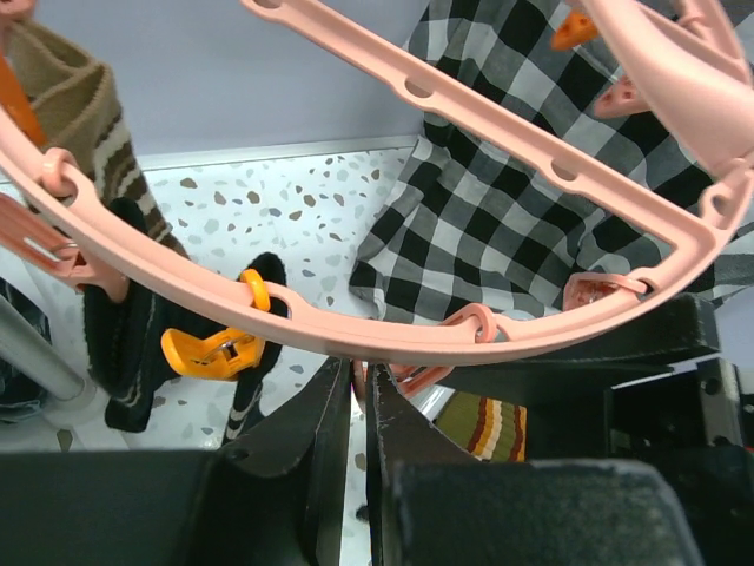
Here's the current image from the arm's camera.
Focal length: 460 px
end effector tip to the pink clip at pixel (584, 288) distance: 87mm
